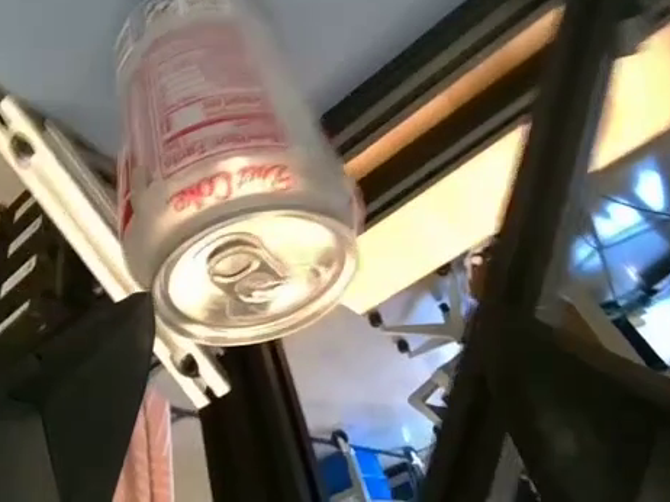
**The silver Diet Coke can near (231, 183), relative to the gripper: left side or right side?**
left

